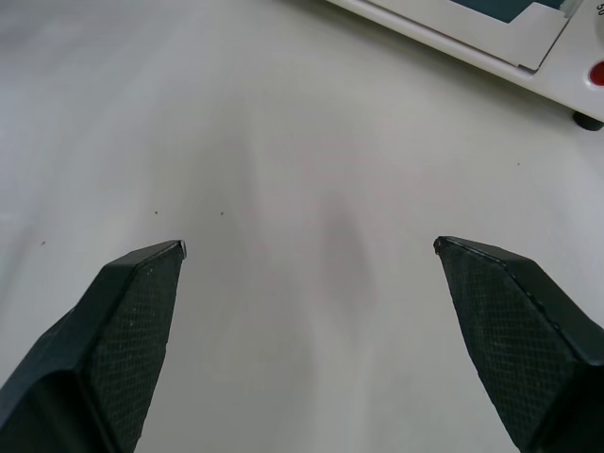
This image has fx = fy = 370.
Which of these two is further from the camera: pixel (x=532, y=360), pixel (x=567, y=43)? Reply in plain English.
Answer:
Pixel (x=567, y=43) sits farther back.
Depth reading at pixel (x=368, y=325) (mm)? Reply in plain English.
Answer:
I'd say 145 mm.
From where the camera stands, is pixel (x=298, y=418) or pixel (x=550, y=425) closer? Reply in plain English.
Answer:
Pixel (x=550, y=425), I think.
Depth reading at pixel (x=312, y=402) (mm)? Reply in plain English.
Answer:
131 mm or so.
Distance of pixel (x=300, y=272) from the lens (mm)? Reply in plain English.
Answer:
156 mm from the camera.
